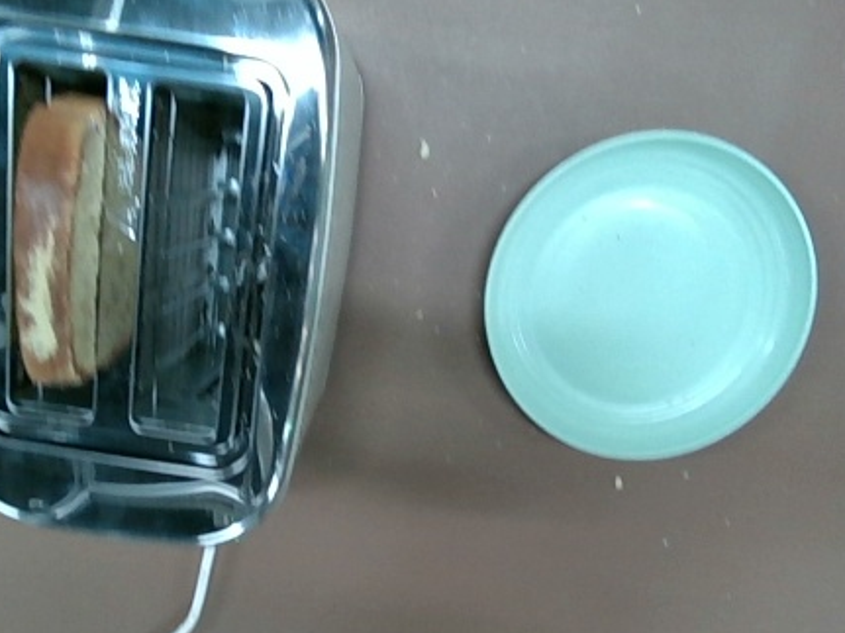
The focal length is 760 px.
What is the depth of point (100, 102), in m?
0.282
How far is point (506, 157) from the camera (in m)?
0.459
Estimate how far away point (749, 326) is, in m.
0.473
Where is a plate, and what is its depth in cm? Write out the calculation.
Pixel: (651, 281)
Opposite edges: (529, 415), (772, 173)
Apparent span = √((772 − 529)² + (415 − 173)²) = 343 px
Actual span ≈ 19.9 cm
Distance from the camera = focal length × actual span ÷ apparent span = 760 × 19.9 ÷ 343 = 44.1 cm
